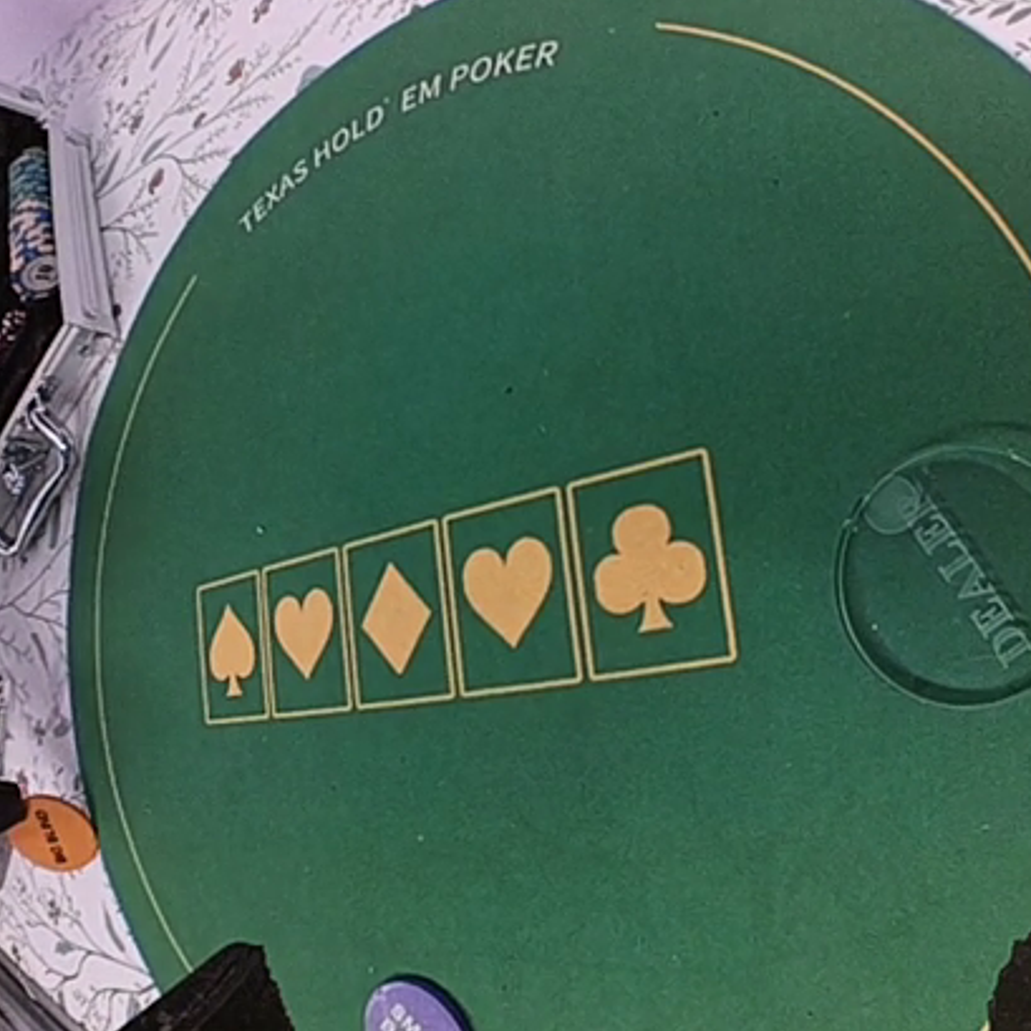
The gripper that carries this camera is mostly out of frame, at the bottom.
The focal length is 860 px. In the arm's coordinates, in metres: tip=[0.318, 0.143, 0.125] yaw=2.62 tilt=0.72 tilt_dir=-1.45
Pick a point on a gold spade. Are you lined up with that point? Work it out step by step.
Gold spade: pixel (230, 644)
Where the gripper would land if lowered straight down: (861, 821)
Gap right in the image: about -0.235 m
Gap up in the image: about 0.047 m
Image right, in the arm's axes = (cos(yaw), sin(yaw)) = (cos(2.62), sin(2.62)) = (-0.867, 0.498)
Image up, in the arm's axes = (-sin(yaw), cos(yaw)) = (-0.498, -0.867)
Move = gap right * image right + gap up * image up = -0.235 * (-0.867, 0.498) + 0.047 * (-0.498, -0.867) = (0.180, -0.158) m
New position = tip + move = (0.318, 0.143) + (0.180, -0.158) = (0.498, -0.015) m
Length of the move = sqrt(0.180^2 + (-0.158)^2) = 0.240 m
Lined up (within 0.02 m)? 0.240 >= 0.02, so no
